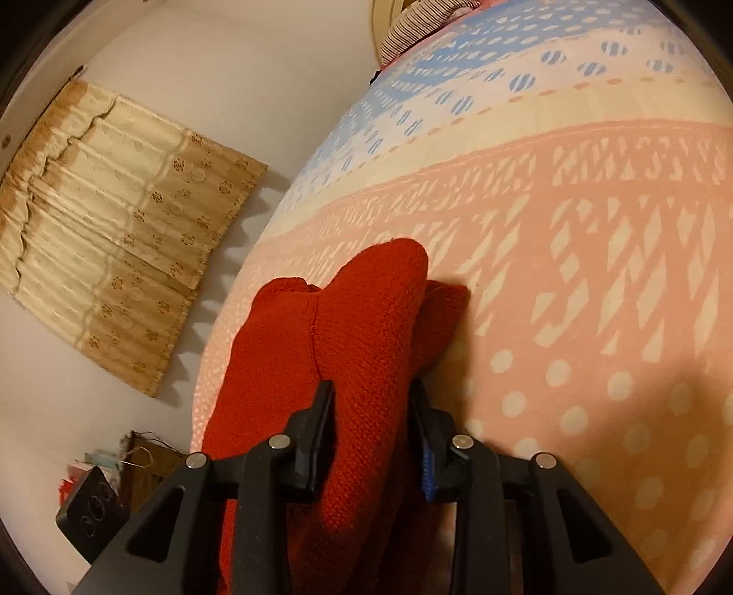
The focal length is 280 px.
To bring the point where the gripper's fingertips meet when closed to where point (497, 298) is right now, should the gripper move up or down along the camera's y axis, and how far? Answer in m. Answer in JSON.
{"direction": "up", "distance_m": 0.043}

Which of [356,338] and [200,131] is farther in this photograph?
[200,131]

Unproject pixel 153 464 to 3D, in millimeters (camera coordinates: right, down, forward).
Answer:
(-1290, 894, 1114)

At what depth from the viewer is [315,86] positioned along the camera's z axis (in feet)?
5.171

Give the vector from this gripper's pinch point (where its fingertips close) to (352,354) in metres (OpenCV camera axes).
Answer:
(-0.007, -0.023, -0.032)

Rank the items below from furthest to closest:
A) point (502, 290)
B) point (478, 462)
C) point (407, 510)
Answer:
point (502, 290) → point (407, 510) → point (478, 462)

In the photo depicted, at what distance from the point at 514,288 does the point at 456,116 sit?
20.8 cm

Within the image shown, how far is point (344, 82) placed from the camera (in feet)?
5.155

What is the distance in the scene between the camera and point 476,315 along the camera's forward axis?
0.380 feet

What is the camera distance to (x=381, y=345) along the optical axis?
92 mm

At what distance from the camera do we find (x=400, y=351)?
0.092 metres

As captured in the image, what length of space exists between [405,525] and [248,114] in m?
2.054

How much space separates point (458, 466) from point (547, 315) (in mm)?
63

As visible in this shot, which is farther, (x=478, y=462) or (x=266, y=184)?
(x=266, y=184)

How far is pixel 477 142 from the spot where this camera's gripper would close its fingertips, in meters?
0.187

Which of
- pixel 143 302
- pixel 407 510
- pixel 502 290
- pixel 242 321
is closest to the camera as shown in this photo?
pixel 407 510

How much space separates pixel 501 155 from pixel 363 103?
82.5 cm

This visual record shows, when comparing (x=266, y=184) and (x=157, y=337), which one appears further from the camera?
(x=266, y=184)

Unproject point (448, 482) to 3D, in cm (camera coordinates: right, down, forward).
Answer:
(2.1, 4.4, 6.3)

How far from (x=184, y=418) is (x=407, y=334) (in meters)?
1.878

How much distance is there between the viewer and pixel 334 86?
1.641 metres

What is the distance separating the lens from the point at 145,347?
122.7 centimetres

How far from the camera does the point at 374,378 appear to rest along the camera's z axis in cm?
8.7

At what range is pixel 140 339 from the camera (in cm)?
120.5

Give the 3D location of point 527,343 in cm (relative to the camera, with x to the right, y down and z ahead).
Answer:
(5.8, 1.1, 9.2)

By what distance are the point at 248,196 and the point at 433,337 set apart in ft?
5.656

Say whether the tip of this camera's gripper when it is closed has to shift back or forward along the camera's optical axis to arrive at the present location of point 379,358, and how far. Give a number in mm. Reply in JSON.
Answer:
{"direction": "back", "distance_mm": 39}
